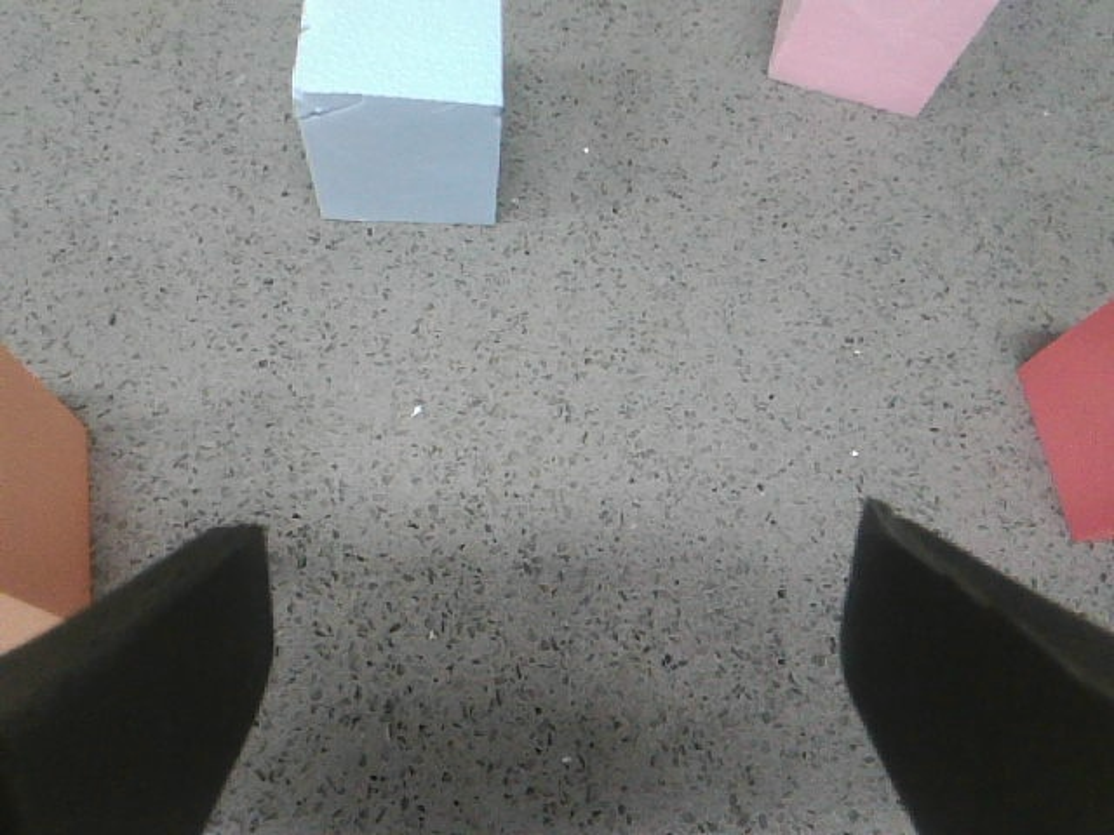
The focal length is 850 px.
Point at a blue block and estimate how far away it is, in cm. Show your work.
Position in the image: (395, 77)
Edge pixels: (296, 112), (500, 112)
Apparent span = 500 - 296 = 204 px
Real span ≈ 5.8 cm
Depth = focal length * real span / apparent span = 850 * 5.8 / 204 = 24.2 cm
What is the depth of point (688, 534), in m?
0.260
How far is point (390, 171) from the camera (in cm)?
27.2
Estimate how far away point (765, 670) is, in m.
0.245
